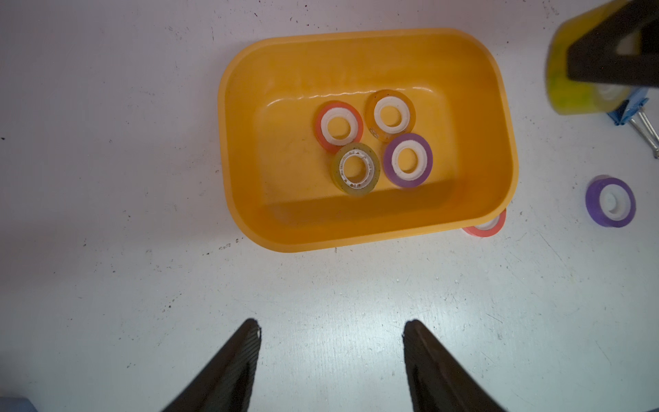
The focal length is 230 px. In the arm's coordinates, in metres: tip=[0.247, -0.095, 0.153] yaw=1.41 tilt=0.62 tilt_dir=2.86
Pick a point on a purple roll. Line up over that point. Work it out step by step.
Purple roll: pixel (408, 140)
Going straight down, the gripper lands at: (318, 276)
Error right in the picture ≈ 0.095 m
Error up in the picture ≈ 0.132 m
Picture right, in the arm's axes = (cos(yaw), sin(yaw)) = (cos(1.41), sin(1.41)) = (0.160, 0.987)
Picture up, in the arm's axes = (-sin(yaw), cos(yaw)) = (-0.987, 0.160)
Move = error right * picture right + error up * picture up = 0.095 * (0.160, 0.987) + 0.132 * (-0.987, 0.160) = (-0.115, 0.115) m
New position = tip + move = (0.247, -0.095) + (-0.115, 0.115) = (0.132, 0.020) m
Distance to move = sqrt((-0.115)^2 + 0.115^2) = 0.163 m
Lined up before the move (within 0.02 m)? 0.163 >= 0.02, so no
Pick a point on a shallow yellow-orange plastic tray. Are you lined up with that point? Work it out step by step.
Shallow yellow-orange plastic tray: pixel (289, 208)
Going straight down, the gripper lands at: (318, 276)
Error right in the picture ≈ -0.031 m
Error up in the picture ≈ 0.066 m
Picture right, in the arm's axes = (cos(yaw), sin(yaw)) = (cos(1.41), sin(1.41)) = (0.160, 0.987)
Picture up, in the arm's axes = (-sin(yaw), cos(yaw)) = (-0.987, 0.160)
Move = error right * picture right + error up * picture up = -0.031 * (0.160, 0.987) + 0.066 * (-0.987, 0.160) = (-0.070, -0.020) m
New position = tip + move = (0.247, -0.095) + (-0.070, -0.020) = (0.177, -0.115) m
Distance to move = sqrt((-0.070)^2 + (-0.020)^2) = 0.073 m
Lined up (within 0.02 m)? 0.073 >= 0.02, so no
